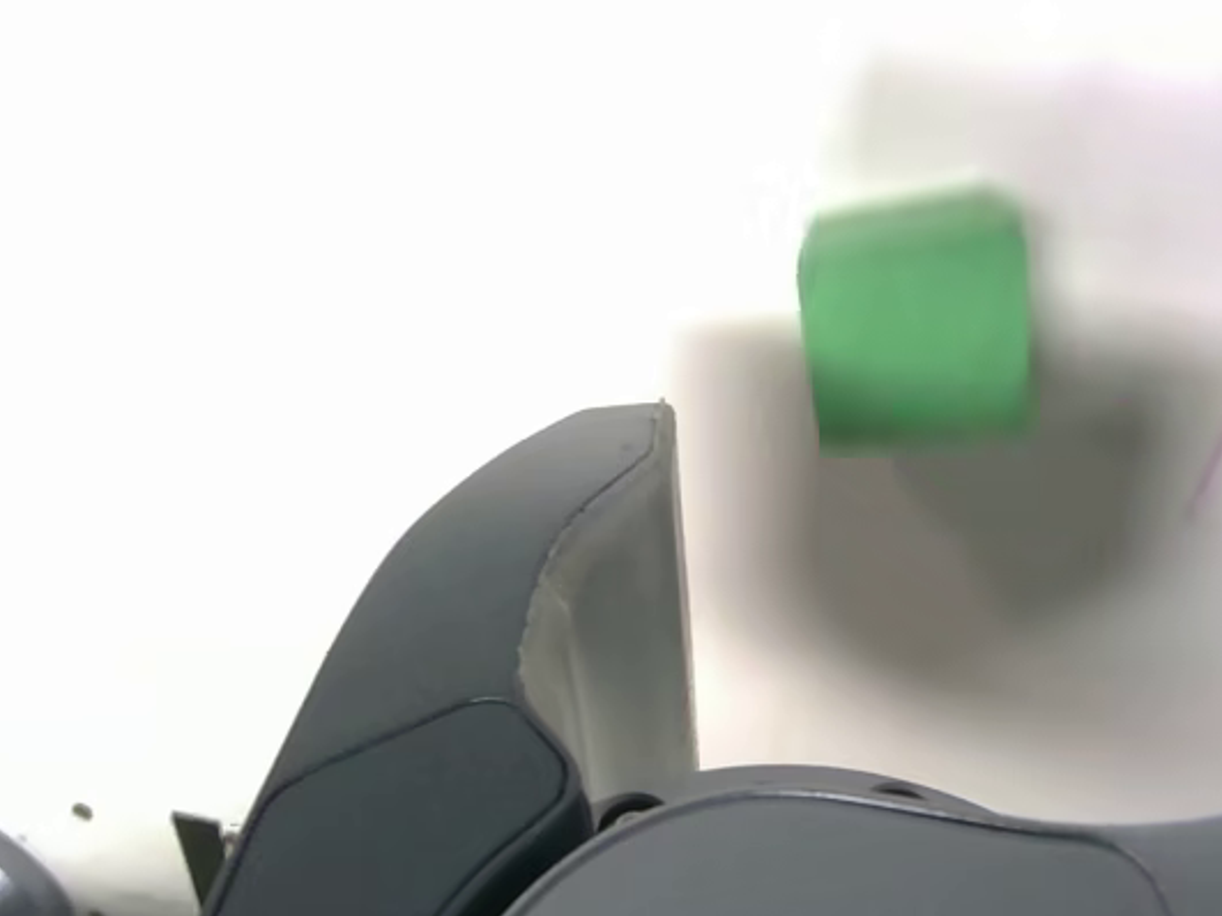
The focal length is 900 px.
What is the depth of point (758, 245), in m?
0.20
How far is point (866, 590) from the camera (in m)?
0.24
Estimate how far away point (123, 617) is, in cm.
29.3
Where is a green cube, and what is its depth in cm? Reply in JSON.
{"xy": [919, 321], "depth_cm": 16.3}
